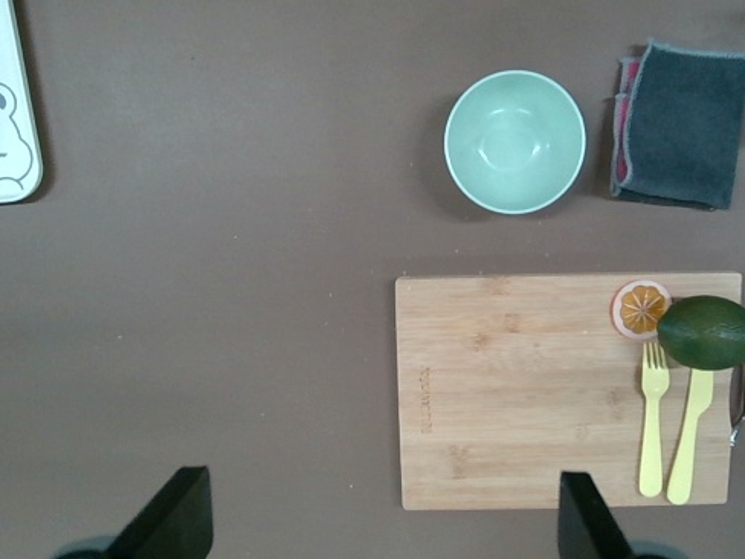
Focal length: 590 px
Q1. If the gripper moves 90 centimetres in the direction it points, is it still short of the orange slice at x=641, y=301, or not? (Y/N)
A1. N.

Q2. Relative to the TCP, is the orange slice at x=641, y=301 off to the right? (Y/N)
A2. Y.

